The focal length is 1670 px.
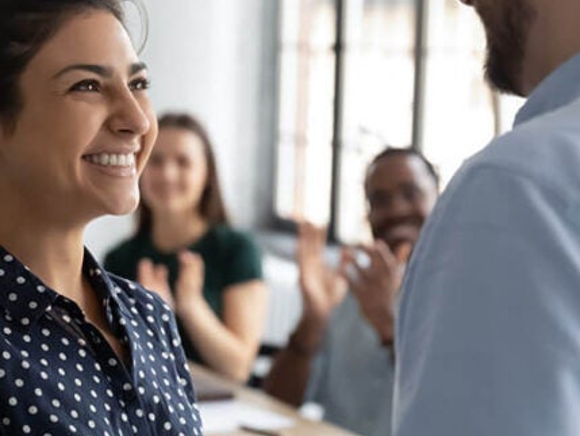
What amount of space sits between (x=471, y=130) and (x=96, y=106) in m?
5.64

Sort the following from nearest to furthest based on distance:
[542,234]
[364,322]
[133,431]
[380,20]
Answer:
[542,234] < [133,431] < [364,322] < [380,20]

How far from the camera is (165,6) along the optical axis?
848 centimetres

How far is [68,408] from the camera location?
156 centimetres

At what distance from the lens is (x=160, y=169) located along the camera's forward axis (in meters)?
4.51

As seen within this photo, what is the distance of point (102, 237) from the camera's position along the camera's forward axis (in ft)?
28.1

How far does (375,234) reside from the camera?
13.1ft

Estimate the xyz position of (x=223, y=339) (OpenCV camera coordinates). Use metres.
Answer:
(-0.17, 0.31, 4.25)

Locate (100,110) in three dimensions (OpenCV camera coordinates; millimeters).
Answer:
(-192, -110, 1690)

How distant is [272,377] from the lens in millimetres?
4074

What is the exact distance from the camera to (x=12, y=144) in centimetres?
167

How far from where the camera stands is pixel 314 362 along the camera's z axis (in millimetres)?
3875

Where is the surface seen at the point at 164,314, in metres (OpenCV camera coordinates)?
(-0.14, 0.11, 1.87)

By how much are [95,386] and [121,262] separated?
2.98m

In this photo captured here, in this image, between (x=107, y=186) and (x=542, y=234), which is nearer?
(x=542, y=234)

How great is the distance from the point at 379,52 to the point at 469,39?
71 centimetres

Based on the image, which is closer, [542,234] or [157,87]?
[542,234]

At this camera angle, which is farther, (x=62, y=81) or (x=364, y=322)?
(x=364, y=322)

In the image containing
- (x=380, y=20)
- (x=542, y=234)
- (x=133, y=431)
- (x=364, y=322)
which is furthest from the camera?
(x=380, y=20)

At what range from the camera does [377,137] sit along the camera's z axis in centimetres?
783

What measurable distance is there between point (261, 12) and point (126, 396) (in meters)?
7.25

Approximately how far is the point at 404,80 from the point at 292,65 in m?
1.09

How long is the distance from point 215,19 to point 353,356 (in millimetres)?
5058
